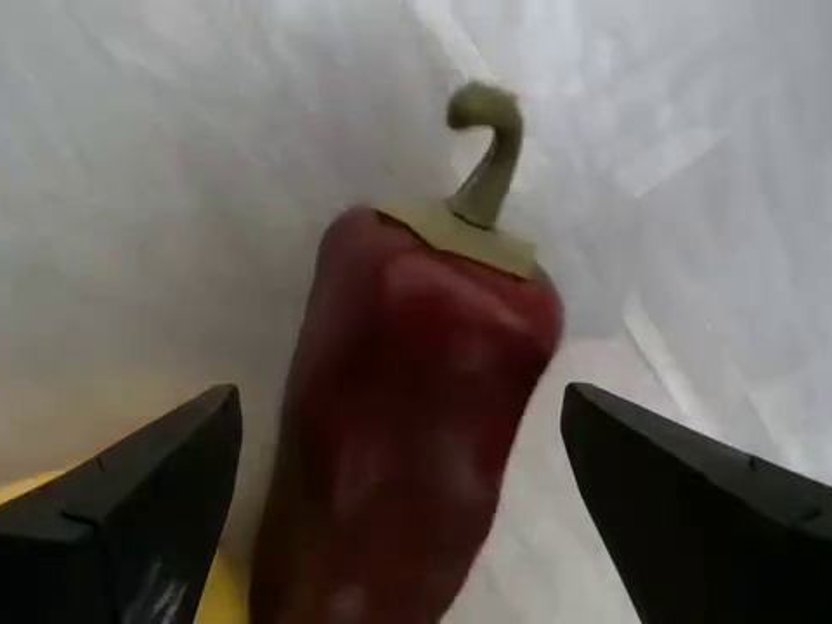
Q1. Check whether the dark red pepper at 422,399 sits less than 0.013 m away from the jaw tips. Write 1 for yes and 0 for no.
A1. 0

